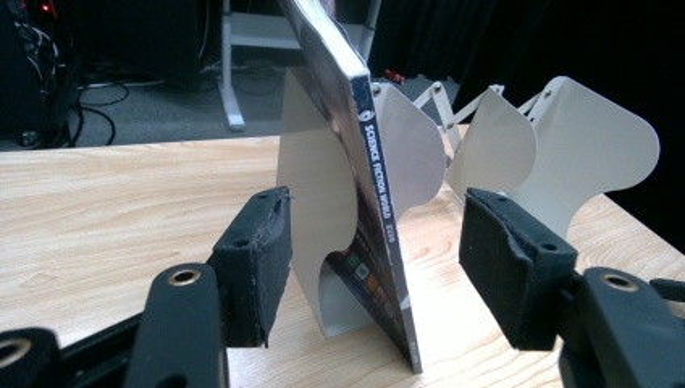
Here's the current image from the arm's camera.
(1) Calculate the distance from the spot at pixel (123,261) to the spot at pixel (519,146). (Unit: centimetres) Leave out the unit.
Solution: 38.8
(2) At what distance from the camera does the spot at pixel (519,146) appear (centimetres)? Leave out the unit.
Solution: 35.1
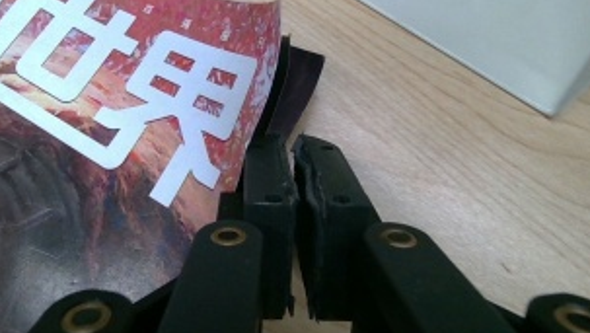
(3) Calculate the distance from the spot at pixel (51,172) to the spot at pixel (405,141). (Unit: centimetres) Leave out the unit.
Solution: 9.1
(4) At what distance from the camera does the spot at pixel (135,203) appear (centimetres)? Leave out the unit.
Solution: 8.7
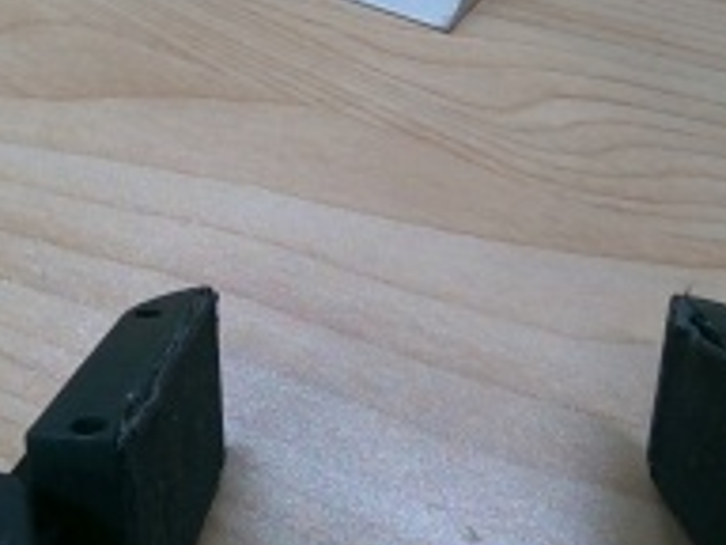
(5) Calculate the distance from the spot at pixel (296,168) to the spot at pixel (232,316). (Unit: centimetres) Leave out the unit.
Solution: 3.2
(6) At what distance from the camera does the spot at pixel (202,183) appear (centimetres)? Leave out the unit.
Solution: 13.8
